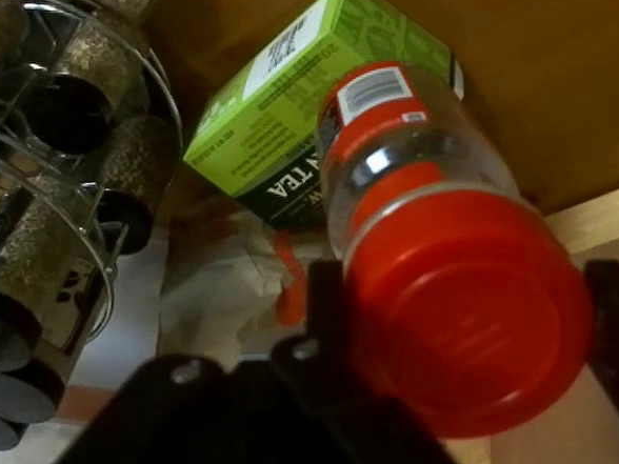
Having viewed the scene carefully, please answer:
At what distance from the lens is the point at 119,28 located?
45.2cm

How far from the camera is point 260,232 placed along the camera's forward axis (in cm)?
52.7

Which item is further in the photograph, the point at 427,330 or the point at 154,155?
the point at 154,155

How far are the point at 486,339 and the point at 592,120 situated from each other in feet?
1.249

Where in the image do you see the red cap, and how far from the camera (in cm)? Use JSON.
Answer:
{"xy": [475, 314], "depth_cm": 14.9}

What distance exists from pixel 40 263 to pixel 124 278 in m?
0.189

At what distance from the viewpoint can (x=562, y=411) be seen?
444 mm

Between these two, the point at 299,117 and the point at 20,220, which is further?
the point at 299,117

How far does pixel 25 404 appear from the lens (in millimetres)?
376

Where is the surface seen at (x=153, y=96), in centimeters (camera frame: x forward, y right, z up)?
(51.5, -10.4, 9.1)

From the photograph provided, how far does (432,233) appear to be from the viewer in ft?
0.486

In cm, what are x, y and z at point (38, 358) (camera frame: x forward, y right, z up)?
(37.0, -12.8, -6.0)

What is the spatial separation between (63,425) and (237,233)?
16.4 centimetres

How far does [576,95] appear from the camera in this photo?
0.477m

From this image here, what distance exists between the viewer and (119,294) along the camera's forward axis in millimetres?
547

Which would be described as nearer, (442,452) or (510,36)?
(442,452)

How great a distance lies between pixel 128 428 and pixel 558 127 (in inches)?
17.53

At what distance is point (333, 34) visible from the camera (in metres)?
0.394
